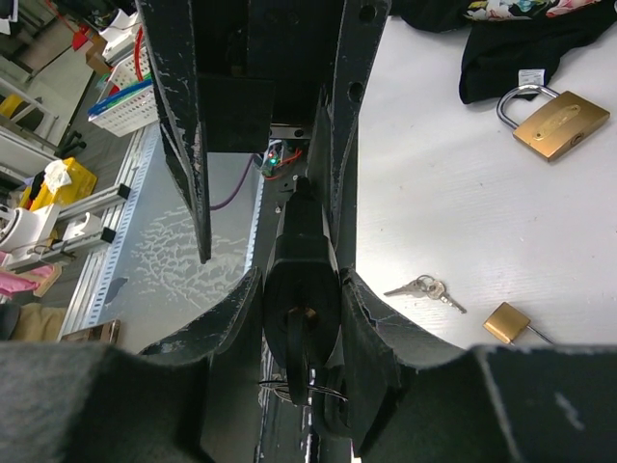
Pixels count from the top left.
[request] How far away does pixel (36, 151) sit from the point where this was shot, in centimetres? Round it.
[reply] 323 centimetres.
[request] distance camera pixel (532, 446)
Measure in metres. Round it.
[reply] 0.03 metres.
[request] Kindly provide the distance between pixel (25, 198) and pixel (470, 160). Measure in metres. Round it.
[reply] 3.67 metres.
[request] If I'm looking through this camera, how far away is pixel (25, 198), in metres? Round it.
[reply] 3.08 metres.
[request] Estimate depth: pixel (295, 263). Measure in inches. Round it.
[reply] 5 inches.
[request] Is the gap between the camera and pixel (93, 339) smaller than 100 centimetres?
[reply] Yep.
